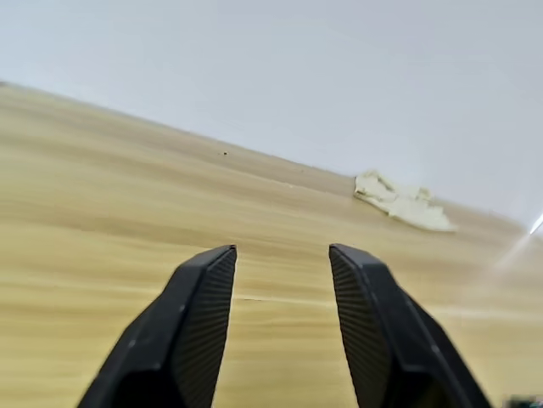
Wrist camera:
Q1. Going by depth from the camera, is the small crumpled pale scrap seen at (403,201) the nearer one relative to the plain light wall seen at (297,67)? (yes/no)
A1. No.

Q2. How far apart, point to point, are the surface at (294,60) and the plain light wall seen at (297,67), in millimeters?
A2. As the crow flies, the surface at (294,60) to the plain light wall seen at (297,67) is 12 mm.

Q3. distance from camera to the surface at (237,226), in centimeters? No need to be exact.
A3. The surface at (237,226) lies at roughly 30 cm from the camera.

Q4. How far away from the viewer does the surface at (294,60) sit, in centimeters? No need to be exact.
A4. The camera sees the surface at (294,60) at a depth of 46 cm.

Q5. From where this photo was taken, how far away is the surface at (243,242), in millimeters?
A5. The z-distance from the camera to the surface at (243,242) is 279 mm.

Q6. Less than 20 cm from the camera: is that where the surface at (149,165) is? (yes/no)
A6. No.

